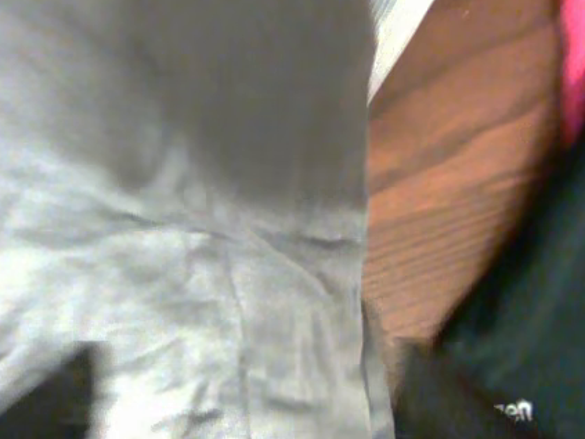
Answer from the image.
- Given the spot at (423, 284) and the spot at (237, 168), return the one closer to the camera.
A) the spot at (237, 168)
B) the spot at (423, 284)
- A
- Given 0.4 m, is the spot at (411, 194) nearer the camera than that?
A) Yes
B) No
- A
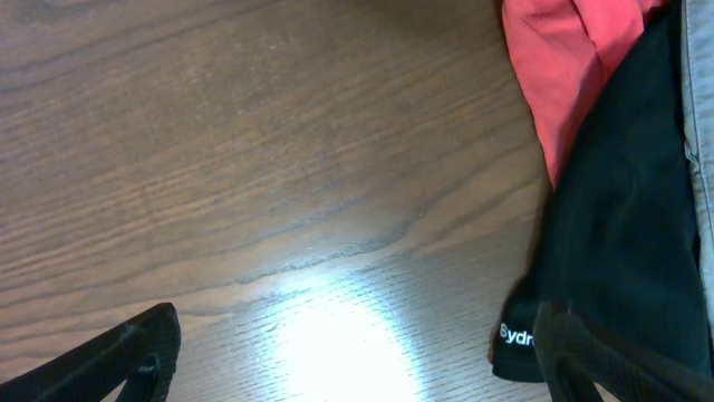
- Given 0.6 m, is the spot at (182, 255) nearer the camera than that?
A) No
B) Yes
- B
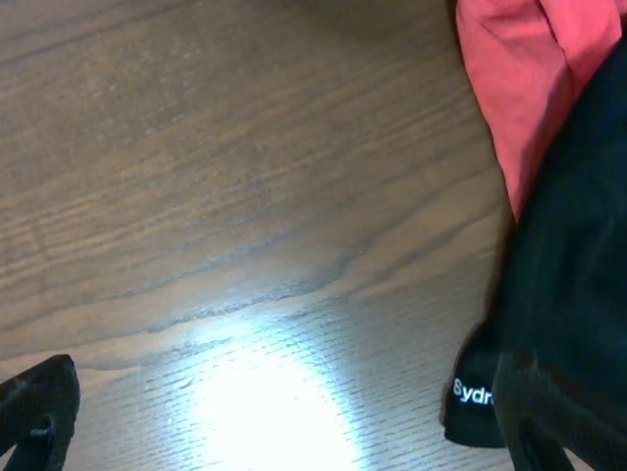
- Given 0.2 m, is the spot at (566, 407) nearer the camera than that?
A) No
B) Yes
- B
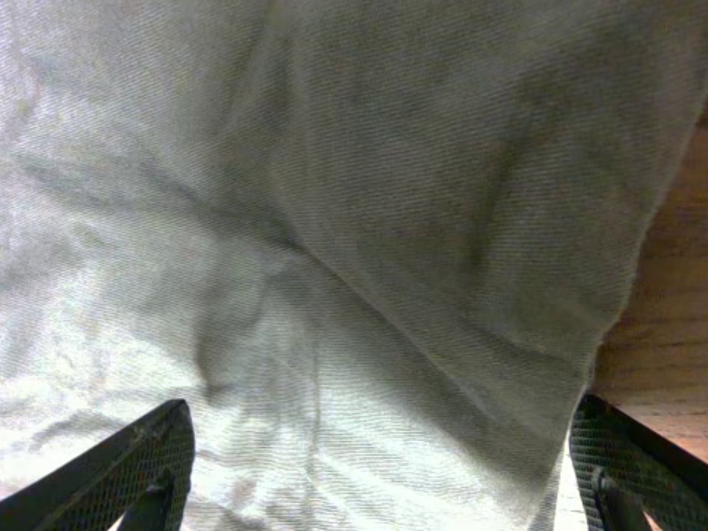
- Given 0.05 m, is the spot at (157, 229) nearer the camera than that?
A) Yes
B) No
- B
